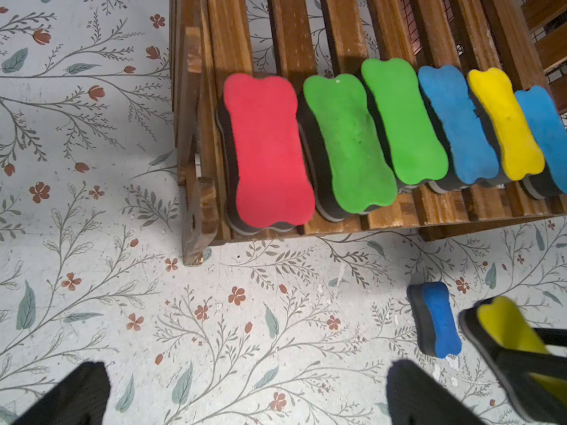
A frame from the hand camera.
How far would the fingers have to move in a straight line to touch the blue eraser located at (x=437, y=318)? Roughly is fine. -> Roughly 30 cm.
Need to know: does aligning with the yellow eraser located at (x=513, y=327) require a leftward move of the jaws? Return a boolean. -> False
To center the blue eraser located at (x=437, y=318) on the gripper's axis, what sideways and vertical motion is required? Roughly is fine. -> Right 20 cm, down 15 cm.
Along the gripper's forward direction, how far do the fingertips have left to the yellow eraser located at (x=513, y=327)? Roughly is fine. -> About 8 cm.
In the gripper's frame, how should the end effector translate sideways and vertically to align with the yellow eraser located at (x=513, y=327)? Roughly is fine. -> Right 17 cm, down 6 cm.
